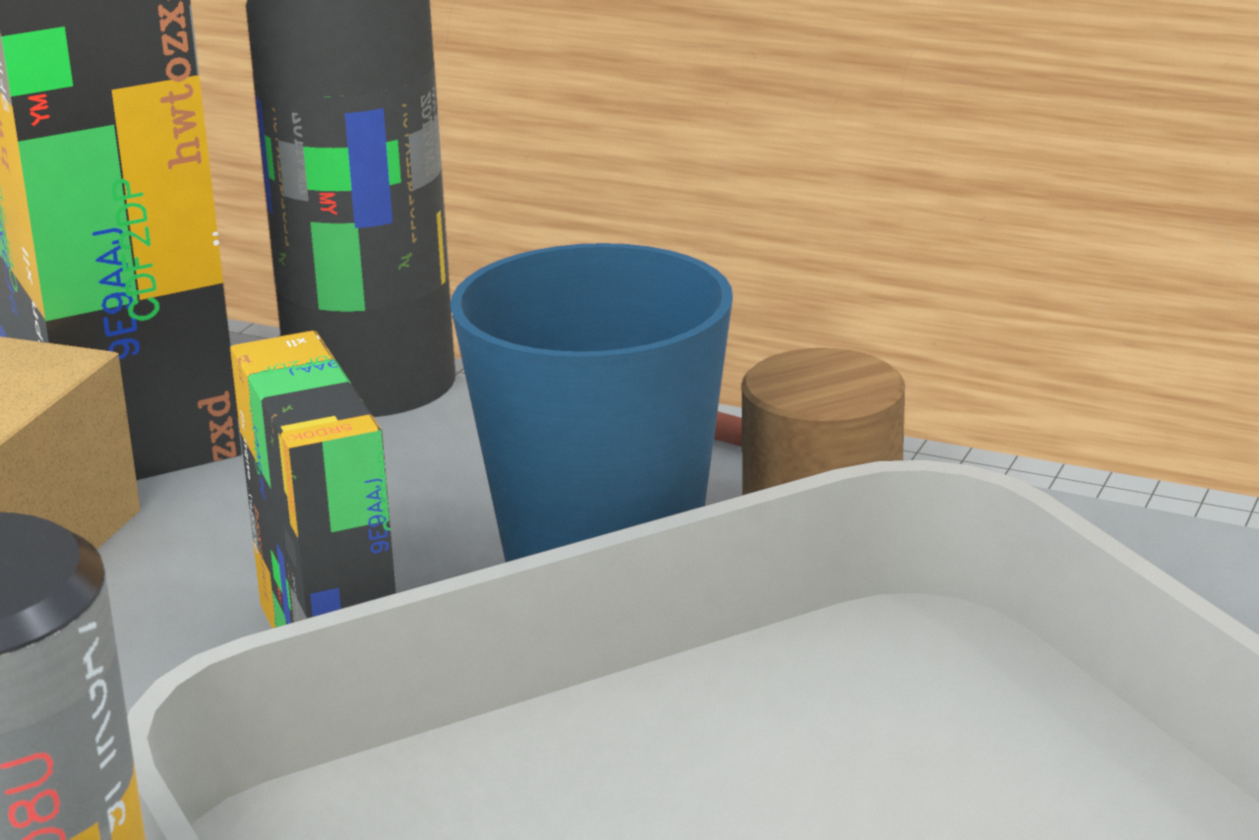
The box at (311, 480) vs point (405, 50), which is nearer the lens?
the box at (311, 480)
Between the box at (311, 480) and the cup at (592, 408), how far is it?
about 81 mm
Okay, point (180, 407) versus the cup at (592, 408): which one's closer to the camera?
the cup at (592, 408)
